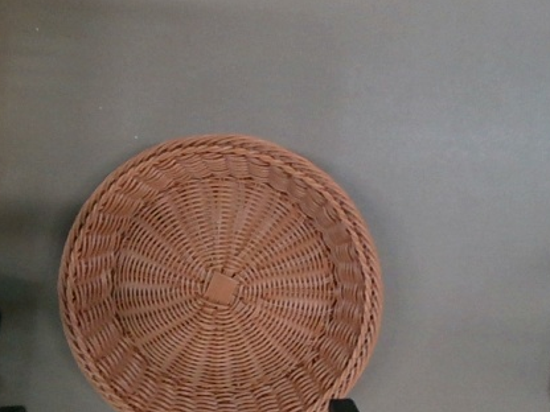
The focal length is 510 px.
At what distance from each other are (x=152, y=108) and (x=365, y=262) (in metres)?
0.247

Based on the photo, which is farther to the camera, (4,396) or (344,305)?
(4,396)

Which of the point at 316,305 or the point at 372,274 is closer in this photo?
the point at 372,274

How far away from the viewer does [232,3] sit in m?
0.487

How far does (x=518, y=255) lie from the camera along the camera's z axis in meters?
0.510

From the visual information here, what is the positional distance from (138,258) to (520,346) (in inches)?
15.42

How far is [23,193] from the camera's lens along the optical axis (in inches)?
19.65

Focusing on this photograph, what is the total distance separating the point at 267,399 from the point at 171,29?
14.44 inches

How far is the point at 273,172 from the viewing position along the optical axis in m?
0.462

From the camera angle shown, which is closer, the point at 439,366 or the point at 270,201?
the point at 270,201

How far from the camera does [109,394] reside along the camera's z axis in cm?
46.3

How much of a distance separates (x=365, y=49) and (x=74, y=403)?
1.513ft

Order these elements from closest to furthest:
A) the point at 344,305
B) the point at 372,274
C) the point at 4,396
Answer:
the point at 372,274 < the point at 344,305 < the point at 4,396

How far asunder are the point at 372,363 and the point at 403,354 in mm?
33

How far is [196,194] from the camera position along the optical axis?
48.7 cm

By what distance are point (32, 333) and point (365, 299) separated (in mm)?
339

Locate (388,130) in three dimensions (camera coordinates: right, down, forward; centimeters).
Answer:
(10.7, -7.2, 49.8)

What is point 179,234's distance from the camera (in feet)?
1.613

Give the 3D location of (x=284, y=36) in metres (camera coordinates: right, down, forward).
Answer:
(0.009, -0.159, 0.490)

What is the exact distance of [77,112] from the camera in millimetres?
493

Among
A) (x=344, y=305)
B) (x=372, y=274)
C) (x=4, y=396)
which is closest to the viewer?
(x=372, y=274)

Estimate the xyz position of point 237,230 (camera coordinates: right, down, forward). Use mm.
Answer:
(-36, 24, 491)

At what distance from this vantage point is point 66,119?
0.494m
